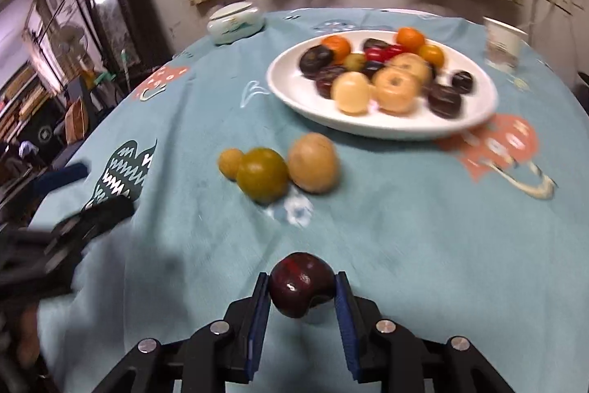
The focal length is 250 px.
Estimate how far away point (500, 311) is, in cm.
11.1
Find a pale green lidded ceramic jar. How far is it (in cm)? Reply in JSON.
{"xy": [236, 23], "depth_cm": 42.1}
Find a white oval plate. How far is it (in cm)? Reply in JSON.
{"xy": [291, 88], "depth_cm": 25.3}
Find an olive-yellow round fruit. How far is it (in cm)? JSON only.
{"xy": [262, 174], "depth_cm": 16.9}
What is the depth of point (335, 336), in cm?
12.8
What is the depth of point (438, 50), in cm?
22.5
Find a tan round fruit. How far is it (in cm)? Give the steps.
Pixel: (313, 162)
Edges: (304, 134), (322, 193)
Size in the image = √((322 - 304)² + (193 - 134)²) = 62 px
True size ≈ 4.3 cm
Distance = focal length × true size / size in the image = 250 × 4.3 / 62 = 17.3 cm
